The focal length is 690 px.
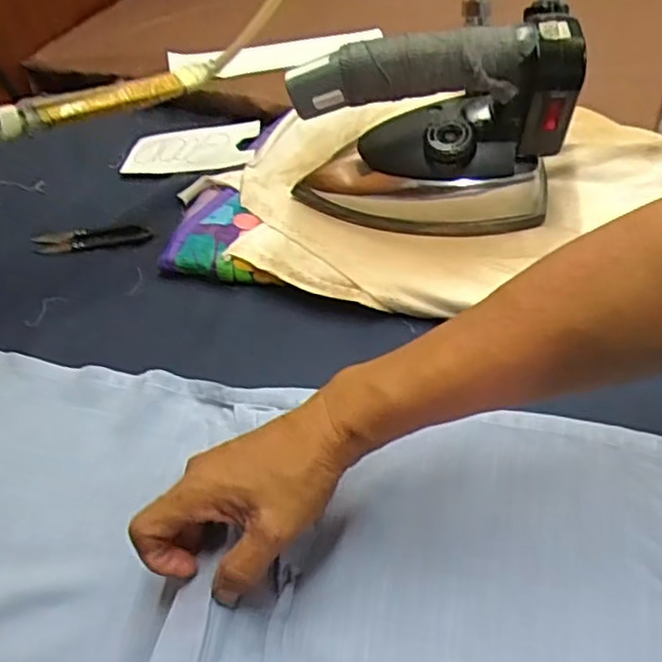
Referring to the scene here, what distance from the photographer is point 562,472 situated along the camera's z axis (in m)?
0.412

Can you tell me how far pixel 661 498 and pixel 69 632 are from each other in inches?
13.14

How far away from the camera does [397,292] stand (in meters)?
0.497

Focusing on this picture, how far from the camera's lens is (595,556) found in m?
0.375

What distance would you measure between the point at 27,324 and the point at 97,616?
0.807 ft

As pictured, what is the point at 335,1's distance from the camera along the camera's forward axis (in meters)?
0.888

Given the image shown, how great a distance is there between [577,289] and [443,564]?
167mm

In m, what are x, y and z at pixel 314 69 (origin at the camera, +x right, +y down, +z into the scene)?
(-0.012, -0.181, 0.479)

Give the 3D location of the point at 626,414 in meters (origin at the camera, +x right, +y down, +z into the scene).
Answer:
(0.182, 0.052, 0.426)

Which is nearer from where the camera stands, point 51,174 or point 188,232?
point 188,232

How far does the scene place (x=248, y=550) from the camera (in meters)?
0.328

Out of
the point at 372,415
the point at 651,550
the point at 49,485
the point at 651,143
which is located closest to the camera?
the point at 372,415

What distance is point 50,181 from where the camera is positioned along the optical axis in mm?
651

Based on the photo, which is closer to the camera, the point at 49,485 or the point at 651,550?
the point at 651,550

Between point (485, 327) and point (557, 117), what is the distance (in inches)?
8.16

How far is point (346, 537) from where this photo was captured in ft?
1.268

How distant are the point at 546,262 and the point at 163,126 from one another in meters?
0.478

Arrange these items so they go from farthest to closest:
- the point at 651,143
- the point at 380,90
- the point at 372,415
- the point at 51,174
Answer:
the point at 51,174 > the point at 651,143 > the point at 380,90 > the point at 372,415

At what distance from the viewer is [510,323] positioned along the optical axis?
323 mm

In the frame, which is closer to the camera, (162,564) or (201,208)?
(162,564)

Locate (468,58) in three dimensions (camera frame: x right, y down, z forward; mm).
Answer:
(89, -177, 449)

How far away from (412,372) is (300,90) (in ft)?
0.806

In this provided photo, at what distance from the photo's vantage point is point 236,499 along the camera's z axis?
0.334m
